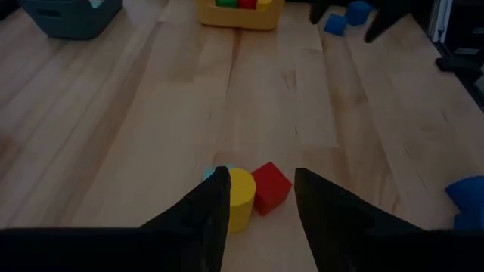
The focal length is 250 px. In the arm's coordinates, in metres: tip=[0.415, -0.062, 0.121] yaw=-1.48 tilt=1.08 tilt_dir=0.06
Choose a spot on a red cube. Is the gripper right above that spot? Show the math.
Red cube: pixel (270, 186)
Where the gripper would land: (248, 258)
Offset right in the picture ≈ 0.016 m
Offset up in the picture ≈ 0.046 m
Picture right, in the arm's axes = (cos(yaw), sin(yaw)) = (cos(-1.48), sin(-1.48)) = (0.091, -0.996)
Picture up, in the arm's axes = (-sin(yaw), cos(yaw)) = (0.996, 0.091)
Move = offset right * picture right + offset up * picture up = 0.016 * (0.091, -0.996) + 0.046 * (0.996, 0.091) = (0.047, -0.012) m
Target = tip + move = (0.415, -0.062) + (0.047, -0.012) = (0.462, -0.074) m
Distance to move = sqrt(0.047^2 + (-0.012)^2) = 0.049 m
Lined up (within 0.02 m)? 0.049 >= 0.02, so no
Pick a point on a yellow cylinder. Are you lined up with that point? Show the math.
Yellow cylinder: pixel (241, 194)
Where the gripper would land: (248, 258)
Offset right in the picture ≈ -0.009 m
Offset up in the picture ≈ 0.023 m
Picture right, in the arm's axes = (cos(yaw), sin(yaw)) = (cos(-1.48), sin(-1.48)) = (0.091, -0.996)
Picture up, in the arm's axes = (-sin(yaw), cos(yaw)) = (0.996, 0.091)
Move = offset right * picture right + offset up * picture up = -0.009 * (0.091, -0.996) + 0.023 * (0.996, 0.091) = (0.022, 0.011) m
Target = tip + move = (0.415, -0.062) + (0.022, 0.011) = (0.437, -0.051) m
Distance to move = sqrt(0.022^2 + 0.011^2) = 0.025 m
Lined up (within 0.02 m)? 0.025 >= 0.02, so no
